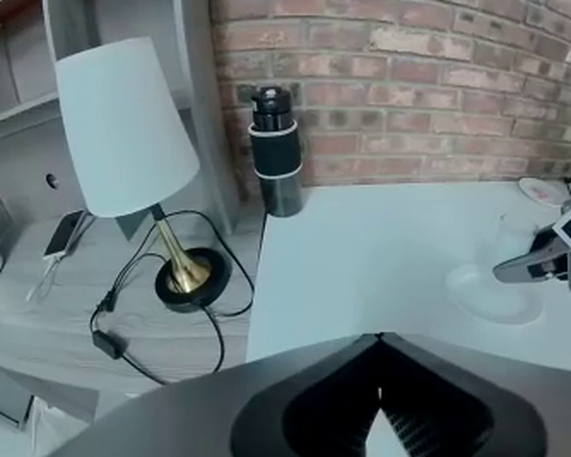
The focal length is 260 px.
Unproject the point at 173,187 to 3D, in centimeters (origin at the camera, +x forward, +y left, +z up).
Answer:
(31.6, 13.5, 4.7)

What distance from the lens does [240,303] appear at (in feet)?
1.445

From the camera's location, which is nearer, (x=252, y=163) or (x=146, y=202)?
(x=146, y=202)

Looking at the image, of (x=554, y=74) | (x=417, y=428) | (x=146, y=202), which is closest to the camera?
(x=417, y=428)

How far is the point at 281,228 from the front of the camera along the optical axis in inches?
21.32

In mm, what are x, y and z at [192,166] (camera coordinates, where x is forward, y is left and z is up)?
(344, 123, 78)

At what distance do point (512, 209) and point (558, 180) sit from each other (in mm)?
356

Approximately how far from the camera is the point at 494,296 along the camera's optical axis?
324 millimetres

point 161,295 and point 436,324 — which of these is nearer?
point 436,324

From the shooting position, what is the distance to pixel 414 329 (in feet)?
1.070

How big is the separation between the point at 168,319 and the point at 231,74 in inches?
18.21

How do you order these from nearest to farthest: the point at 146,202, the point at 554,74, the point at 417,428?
the point at 417,428
the point at 146,202
the point at 554,74

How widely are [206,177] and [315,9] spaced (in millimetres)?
375

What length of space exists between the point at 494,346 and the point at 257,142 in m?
0.508

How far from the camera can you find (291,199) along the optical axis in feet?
1.769

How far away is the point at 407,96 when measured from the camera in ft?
1.559

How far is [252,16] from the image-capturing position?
41.7 cm

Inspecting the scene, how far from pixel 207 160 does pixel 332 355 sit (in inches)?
17.50

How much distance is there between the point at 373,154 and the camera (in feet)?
1.889

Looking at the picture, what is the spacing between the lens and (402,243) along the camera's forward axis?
45.7 centimetres

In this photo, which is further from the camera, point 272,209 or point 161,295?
point 272,209

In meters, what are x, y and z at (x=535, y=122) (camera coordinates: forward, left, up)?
(0.443, -0.657, 0.296)

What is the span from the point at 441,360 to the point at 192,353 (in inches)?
15.41
